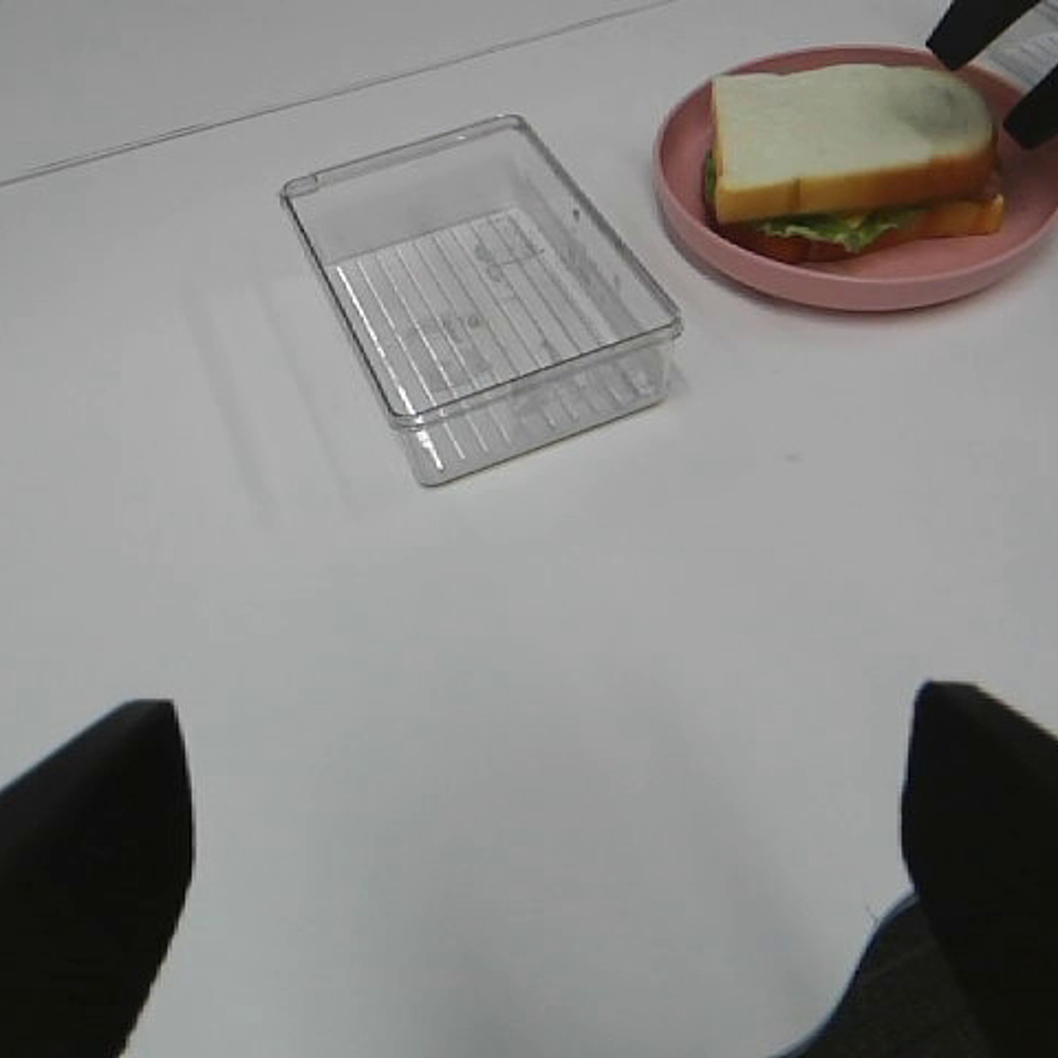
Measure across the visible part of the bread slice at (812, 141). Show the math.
Physical size ≈ 13.4 cm
Opposite edges: (716, 151), (992, 124)
Size in pixels = √((992 − 716)² + (151 − 124)²) = 277 px
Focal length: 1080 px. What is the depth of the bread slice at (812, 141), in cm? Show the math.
Distance = focal length × physical size ÷ size in pixels = 1080 × 13.4 ÷ 277 = 52.2 cm
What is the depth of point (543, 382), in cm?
45.4
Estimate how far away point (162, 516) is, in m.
0.476
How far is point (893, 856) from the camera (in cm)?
35.9
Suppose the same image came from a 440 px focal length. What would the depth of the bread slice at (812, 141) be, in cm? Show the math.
Distance = focal length × physical size ÷ size in pixels = 440 × 13.4 ÷ 277 = 21.3 cm
